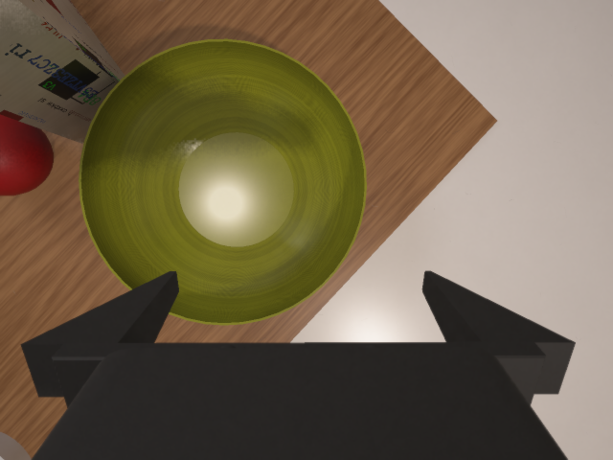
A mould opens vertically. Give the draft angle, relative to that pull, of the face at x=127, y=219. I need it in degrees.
45 deg
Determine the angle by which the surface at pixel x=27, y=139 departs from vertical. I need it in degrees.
25 deg
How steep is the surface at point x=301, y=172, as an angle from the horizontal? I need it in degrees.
26 deg
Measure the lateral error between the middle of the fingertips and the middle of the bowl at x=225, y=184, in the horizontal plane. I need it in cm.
6.2 centimetres
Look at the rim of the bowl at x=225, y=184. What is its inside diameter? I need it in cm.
17.4 centimetres
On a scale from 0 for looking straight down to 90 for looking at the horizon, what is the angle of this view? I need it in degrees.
4 deg
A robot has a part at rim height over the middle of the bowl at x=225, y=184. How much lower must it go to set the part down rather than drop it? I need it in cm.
5.2 centimetres
